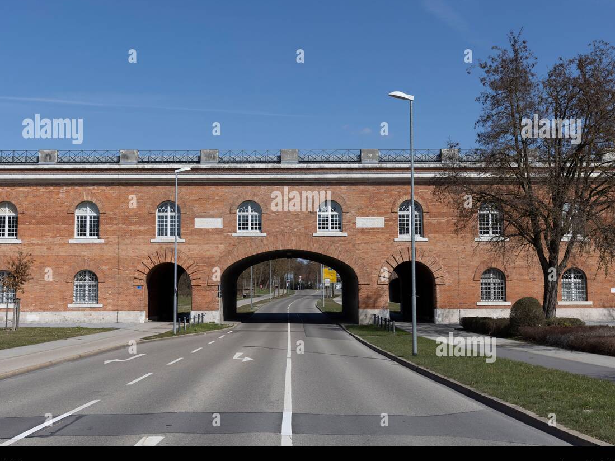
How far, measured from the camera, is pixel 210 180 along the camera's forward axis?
4074cm

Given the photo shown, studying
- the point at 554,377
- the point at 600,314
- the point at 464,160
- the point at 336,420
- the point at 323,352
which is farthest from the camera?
the point at 600,314

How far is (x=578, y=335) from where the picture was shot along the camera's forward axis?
21912 millimetres

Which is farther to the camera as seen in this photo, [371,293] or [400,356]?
[371,293]

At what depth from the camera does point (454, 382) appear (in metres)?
13.8

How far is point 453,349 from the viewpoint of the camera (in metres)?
21.6

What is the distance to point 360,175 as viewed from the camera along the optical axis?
40684 millimetres

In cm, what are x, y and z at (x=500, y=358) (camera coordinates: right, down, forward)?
(576, 383, 1839)

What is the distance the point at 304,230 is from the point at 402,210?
21.9 feet

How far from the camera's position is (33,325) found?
3902 cm

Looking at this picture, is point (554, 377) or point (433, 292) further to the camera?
point (433, 292)

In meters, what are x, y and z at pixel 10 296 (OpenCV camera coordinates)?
(-19.48, 4.31, 39.90)

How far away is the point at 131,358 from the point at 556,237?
749 inches

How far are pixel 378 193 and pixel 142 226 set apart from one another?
51.9 feet

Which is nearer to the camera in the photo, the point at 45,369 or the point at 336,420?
the point at 336,420

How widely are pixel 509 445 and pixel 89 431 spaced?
5811 millimetres

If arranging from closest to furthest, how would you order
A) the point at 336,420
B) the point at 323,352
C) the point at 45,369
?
the point at 336,420 < the point at 45,369 < the point at 323,352

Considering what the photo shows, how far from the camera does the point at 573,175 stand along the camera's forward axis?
28216mm

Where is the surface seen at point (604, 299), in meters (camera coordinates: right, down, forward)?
(19.58, 4.55, 40.54)

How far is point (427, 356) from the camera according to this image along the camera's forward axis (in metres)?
19.4

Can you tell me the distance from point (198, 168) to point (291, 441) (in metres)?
34.0

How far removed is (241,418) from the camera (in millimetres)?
9851

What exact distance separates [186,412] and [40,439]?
266 centimetres
